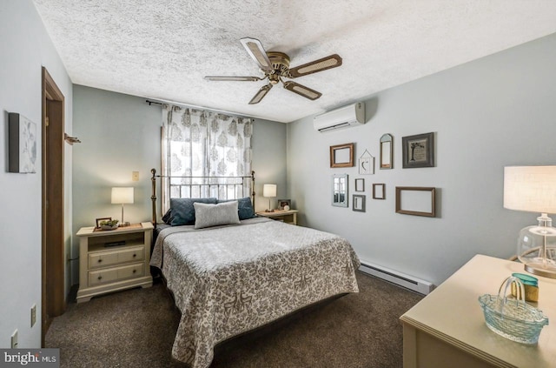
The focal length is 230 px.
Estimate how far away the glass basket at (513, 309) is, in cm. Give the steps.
Edge pixels: (498, 290), (537, 343)
True size ≈ 25.5 cm
Size in pixels = sqrt((537 - 498)^2 + (343 - 290)^2) = 66 px
Depth = focal length * true size / size in pixels = 230 * 25.5 / 66 = 88.9 cm
